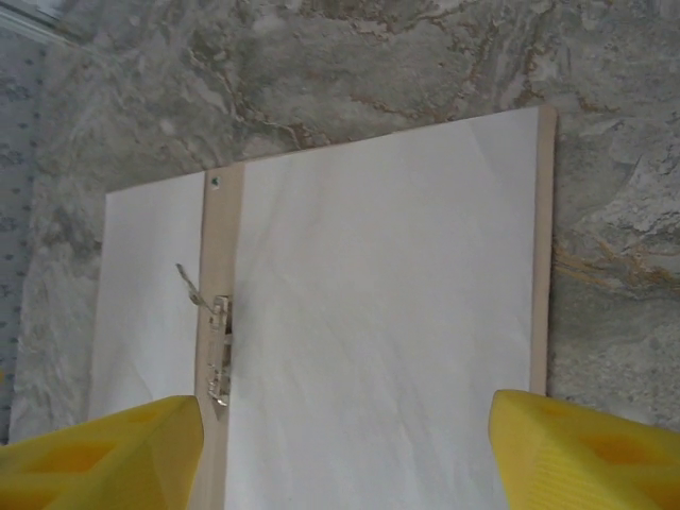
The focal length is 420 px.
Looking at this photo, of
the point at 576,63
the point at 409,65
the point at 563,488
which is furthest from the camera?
the point at 409,65

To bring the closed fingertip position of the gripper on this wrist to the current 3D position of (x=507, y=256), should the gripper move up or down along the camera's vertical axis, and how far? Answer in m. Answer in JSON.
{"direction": "up", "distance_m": 0.035}

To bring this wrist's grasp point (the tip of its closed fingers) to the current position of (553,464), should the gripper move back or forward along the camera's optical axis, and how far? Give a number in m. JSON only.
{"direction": "back", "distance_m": 0.026}

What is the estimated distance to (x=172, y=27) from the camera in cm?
42.9

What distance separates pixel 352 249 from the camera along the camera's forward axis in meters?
0.255

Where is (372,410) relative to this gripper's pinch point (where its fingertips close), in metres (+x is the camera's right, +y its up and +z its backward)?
(0.017, -0.054, -0.144)

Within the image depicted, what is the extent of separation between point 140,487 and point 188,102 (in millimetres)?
392

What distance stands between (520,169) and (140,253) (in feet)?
1.231

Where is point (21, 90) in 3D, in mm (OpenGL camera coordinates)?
(-562, 290, -723)

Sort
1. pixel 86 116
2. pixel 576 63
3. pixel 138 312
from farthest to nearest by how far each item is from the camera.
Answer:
1. pixel 86 116
2. pixel 138 312
3. pixel 576 63

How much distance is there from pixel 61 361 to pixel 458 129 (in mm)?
588

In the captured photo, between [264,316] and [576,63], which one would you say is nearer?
[576,63]

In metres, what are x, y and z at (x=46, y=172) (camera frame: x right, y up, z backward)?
(-0.470, 0.132, -0.654)

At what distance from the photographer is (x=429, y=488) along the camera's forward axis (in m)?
0.213

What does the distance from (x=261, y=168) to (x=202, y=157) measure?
0.089 meters

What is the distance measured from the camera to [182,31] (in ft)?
1.361

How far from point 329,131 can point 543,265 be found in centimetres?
15.9

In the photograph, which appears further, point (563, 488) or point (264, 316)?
point (264, 316)

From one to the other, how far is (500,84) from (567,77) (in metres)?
0.030

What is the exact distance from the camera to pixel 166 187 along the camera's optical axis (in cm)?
40.5

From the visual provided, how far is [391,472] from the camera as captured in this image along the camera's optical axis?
0.746 ft

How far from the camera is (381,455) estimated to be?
0.231m

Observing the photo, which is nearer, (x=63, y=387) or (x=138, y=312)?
(x=138, y=312)

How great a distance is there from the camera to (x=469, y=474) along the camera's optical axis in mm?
201

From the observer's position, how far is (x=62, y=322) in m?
0.559

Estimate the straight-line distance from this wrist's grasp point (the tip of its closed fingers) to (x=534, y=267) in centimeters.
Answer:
13.3

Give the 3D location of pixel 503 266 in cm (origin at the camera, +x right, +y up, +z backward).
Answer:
(7.7, -0.5, -19.8)
